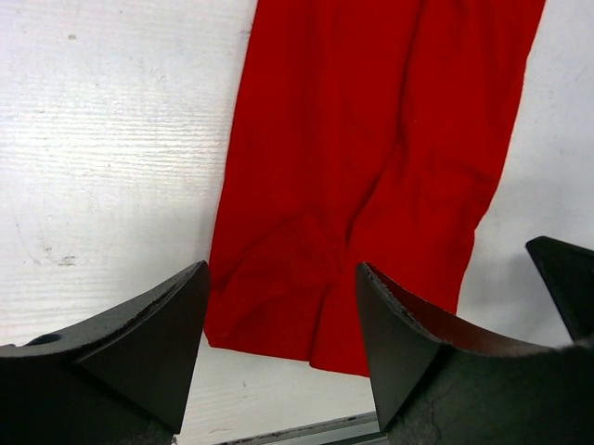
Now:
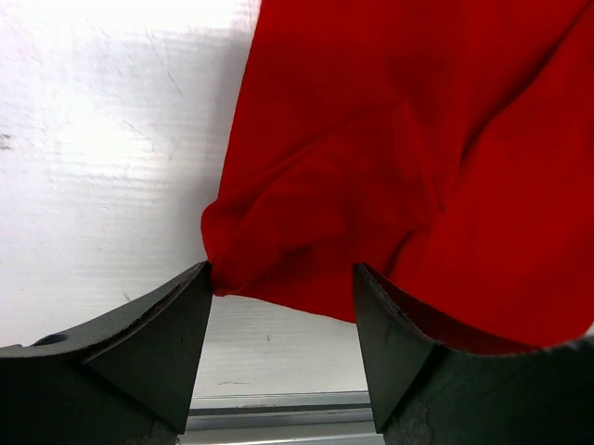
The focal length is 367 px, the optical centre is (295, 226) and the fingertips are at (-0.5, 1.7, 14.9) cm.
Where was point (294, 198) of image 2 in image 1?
[253, 276]
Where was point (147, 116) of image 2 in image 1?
[160, 236]
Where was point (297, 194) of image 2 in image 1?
[255, 273]
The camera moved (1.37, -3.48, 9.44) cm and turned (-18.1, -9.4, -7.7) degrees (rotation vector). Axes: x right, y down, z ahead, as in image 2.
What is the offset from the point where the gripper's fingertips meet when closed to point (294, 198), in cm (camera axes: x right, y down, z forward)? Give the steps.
Same point in image 1: (253, 276)
Lens distortion: small
With the camera's turn undone = (253, 276) rotated by (18.1, 9.4, 7.7) degrees = (315, 157)
Parallax in y = 157 - 198 = -41 px
Pixels from centre = 157 - 226 = -69 px
Depth = (focal length × move down - pixels from centre × move ahead) / parallax = (367 × (-3.48) - (-69) × 9.44) / (-41) = (-1277.16 - (-651.36)) / (-41) = -625.8 / (-41) = 15.3 cm
Right of the camera = (x - centre x) × depth / focal length = (294 - 295) × 15.3 / 367 = 0.0 cm
Down from the camera = (y - centre y) × depth / focal length = (198 - 226) × 15.3 / 367 = -1.2 cm
Offset = (right, down, depth) - fingertips = (0.0, -1.2, 15.3) - (-0.5, 1.7, 14.9) = (0.5, -2.9, 0.4) cm
Is that point where the fingertips would close? no
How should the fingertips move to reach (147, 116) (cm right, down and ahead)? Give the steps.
Same point in image 1: (160, 236)
Lens distortion: small
With the camera's turn undone = (160, 236) rotated by (18.1, 9.4, 7.7) degrees = (228, 105)
Parallax in x = 228 - 147 = 81 px
Pixels from centre = 228 - 295 = -67 px
Depth = (focal length × move right - pixels from centre × move ahead) / parallax = (367 × 1.37 - (-67) × 9.44) / 81 = (502.79 - (-632.48)) / 81 = 1135.27 / 81 = 14.0 cm
Right of the camera = (x - centre x) × depth / focal length = (147 - 295) × 14.0 / 367 = -5.6 cm
Down from the camera = (y - centre y) × depth / focal length = (116 - 226) × 14.0 / 367 = -4.2 cm
Offset = (right, down, depth) - fingertips = (-5.6, -4.2, 14.0) - (-0.5, 1.7, 14.9) = (-5.1, -5.9, -0.9) cm
Is that point where the fingertips would close? no
